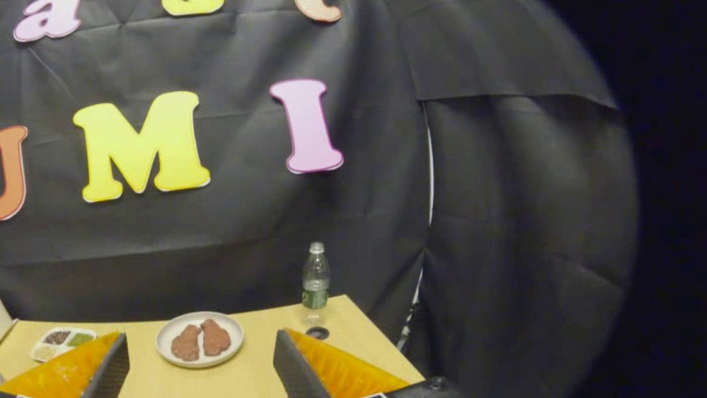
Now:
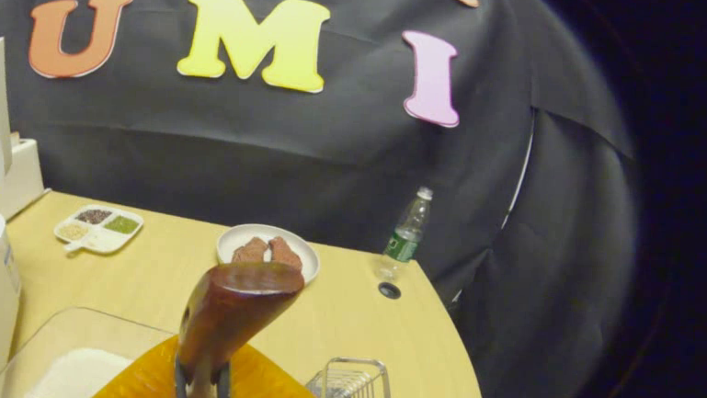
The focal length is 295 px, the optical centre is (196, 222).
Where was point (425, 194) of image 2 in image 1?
[316, 249]
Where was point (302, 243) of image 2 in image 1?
[227, 318]
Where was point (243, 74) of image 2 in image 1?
[139, 189]
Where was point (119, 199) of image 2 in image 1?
[75, 319]
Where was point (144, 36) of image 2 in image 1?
[48, 169]
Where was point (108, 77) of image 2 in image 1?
[31, 215]
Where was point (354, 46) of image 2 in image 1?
[227, 123]
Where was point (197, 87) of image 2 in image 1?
[105, 210]
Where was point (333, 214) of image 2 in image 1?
[257, 282]
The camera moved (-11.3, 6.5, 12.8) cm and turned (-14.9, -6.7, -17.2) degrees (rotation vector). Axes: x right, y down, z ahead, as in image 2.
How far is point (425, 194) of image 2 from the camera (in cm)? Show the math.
Same point in image 1: (316, 249)
Lens distortion: too large to triangulate
Depth ~ 42.9 cm
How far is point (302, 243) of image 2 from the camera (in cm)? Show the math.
Same point in image 1: (227, 318)
Lens distortion: too large to triangulate
Depth ~ 58.0 cm
